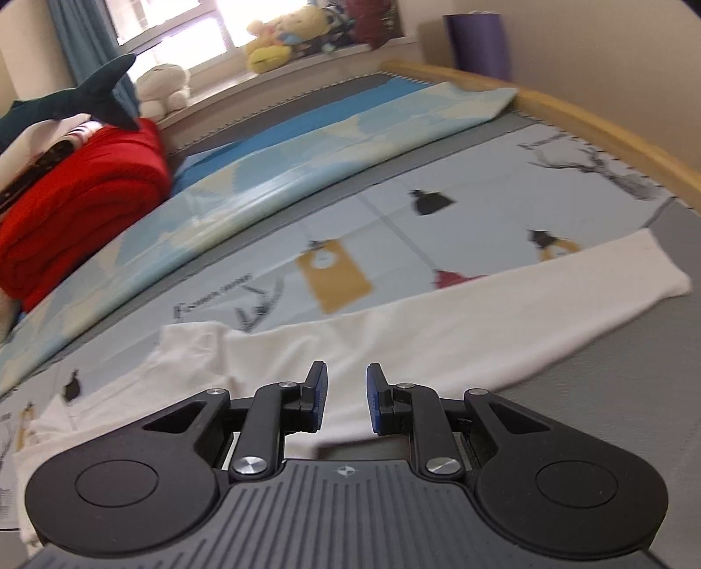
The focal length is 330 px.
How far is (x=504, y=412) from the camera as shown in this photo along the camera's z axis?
7.6cm

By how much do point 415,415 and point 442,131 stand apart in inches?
23.43

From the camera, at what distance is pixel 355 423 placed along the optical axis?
0.817 feet

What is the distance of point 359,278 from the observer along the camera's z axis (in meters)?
0.357

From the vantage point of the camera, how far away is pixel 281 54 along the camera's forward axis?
2.965ft

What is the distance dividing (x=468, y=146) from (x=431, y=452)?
0.560 meters

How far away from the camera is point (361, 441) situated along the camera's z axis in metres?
0.239

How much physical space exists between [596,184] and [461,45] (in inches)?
31.24

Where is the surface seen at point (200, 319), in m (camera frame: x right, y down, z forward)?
(-0.185, 0.032, 0.383)

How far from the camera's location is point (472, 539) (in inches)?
1.47

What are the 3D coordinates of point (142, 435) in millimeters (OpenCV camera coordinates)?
(-47, 32, 59)

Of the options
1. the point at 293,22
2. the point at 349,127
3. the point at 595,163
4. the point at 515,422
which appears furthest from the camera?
the point at 293,22

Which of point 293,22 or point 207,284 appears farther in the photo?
point 293,22

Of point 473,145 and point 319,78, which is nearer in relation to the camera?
point 473,145

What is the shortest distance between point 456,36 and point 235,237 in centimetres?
97.8

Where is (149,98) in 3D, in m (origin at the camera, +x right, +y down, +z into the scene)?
(-0.706, -0.695, 0.856)

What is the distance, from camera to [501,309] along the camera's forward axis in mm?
283

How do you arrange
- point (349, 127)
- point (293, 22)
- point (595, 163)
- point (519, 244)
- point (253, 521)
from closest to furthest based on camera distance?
1. point (253, 521)
2. point (519, 244)
3. point (595, 163)
4. point (349, 127)
5. point (293, 22)

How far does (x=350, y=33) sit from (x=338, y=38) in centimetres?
5.1

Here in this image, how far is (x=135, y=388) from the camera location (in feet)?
1.089

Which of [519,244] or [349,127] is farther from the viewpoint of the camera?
[349,127]

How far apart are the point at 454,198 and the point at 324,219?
0.181 meters

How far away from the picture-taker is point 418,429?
0.072m
